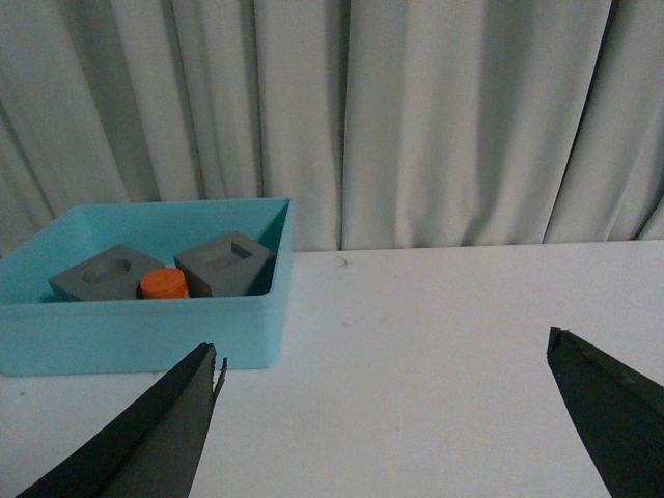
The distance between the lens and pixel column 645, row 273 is 575 millimeters.
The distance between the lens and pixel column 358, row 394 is 413 millimeters.
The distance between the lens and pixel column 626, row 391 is 76 millimeters.
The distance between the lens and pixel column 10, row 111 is 518 millimeters.
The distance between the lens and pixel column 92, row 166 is 567 millimeters.
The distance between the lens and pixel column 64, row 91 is 508 millimeters.
